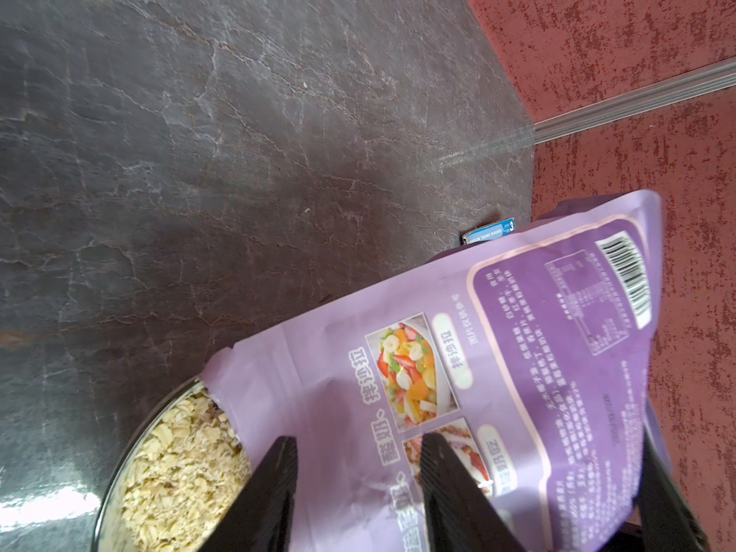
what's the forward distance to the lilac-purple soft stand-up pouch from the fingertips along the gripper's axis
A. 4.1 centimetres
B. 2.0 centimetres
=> A
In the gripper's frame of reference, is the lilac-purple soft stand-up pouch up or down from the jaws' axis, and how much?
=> Up: 0.2 centimetres
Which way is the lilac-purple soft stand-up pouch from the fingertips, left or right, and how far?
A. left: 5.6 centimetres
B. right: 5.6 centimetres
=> B
